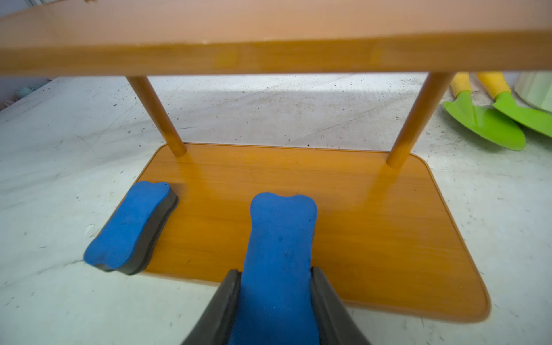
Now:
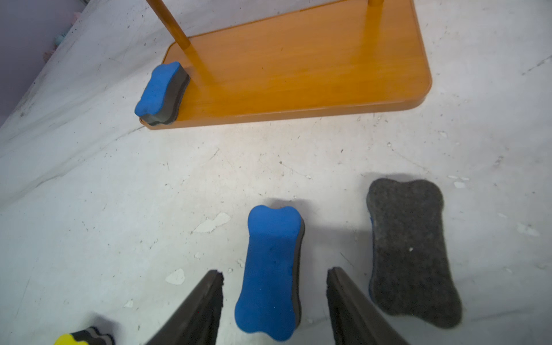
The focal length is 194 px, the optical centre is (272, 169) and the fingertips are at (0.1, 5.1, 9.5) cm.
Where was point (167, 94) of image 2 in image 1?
[142, 234]
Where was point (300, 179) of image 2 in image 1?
out of view
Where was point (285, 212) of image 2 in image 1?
out of view
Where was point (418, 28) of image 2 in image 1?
[448, 210]
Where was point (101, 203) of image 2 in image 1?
out of view
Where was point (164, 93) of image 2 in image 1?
[140, 233]
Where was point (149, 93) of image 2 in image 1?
[115, 228]
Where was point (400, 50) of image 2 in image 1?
[435, 234]
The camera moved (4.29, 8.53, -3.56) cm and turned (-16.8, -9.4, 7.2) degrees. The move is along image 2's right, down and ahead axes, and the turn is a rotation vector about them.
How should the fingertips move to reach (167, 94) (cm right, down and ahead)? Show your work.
In image 1: (142, 234)
Lens distortion: small, but non-square pixels can throw off triangulation
Depth by eye ≈ 20.9 cm
Right of the camera ≈ -11.4 cm
Down from the camera ≈ -7.5 cm
From the fingertips = (right, down, depth) - fingertips = (-11.4, -7.5, 20.9) - (0.1, 5.1, 9.5) = (-11.5, -12.6, 11.4) cm
Between the fingers? no
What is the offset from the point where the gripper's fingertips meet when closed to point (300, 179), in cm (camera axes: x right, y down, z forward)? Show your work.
In image 1: out of view, so can't triangulate
Depth by eye ≈ 16.2 cm
Right of the camera = (x - centre x) * depth / focal length = (300 - 272) * 16.2 / 194 = 2.3 cm
Down from the camera = (y - centre y) * depth / focal length = (179 - 169) * 16.2 / 194 = 0.8 cm
From the fingertips = (right, down, depth) - fingertips = (2.3, 0.8, 16.2) - (0.1, 5.1, 9.5) = (2.2, -4.3, 6.7) cm
Between the fingers? no
